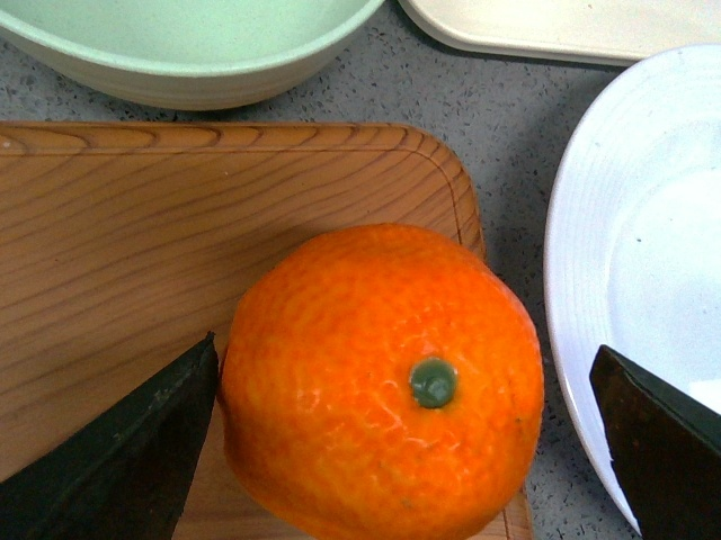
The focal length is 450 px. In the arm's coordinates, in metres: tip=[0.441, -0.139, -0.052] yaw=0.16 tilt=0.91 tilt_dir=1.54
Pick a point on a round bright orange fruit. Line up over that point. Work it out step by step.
Round bright orange fruit: pixel (384, 383)
Spot straight below the gripper: (405, 358)
Offset right in the picture ≈ -0.013 m
Offset up in the picture ≈ -0.009 m
Picture right, in the arm's axes = (cos(yaw), sin(yaw)) = (cos(0.16), sin(0.16)) = (0.987, 0.159)
Picture up, in the arm's axes = (-sin(yaw), cos(yaw)) = (-0.159, 0.987)
Move = offset right * picture right + offset up * picture up = -0.013 * (0.987, 0.159) + (-0.009) * (-0.159, 0.987) = (-0.011, -0.011) m
New position = tip + move = (0.441, -0.139) + (-0.011, -0.011) = (0.430, -0.150) m
Distance to move = sqrt((-0.011)^2 + (-0.011)^2) = 0.016 m
Already lined up (within 0.02 m)? 0.016 < 0.02, so yes
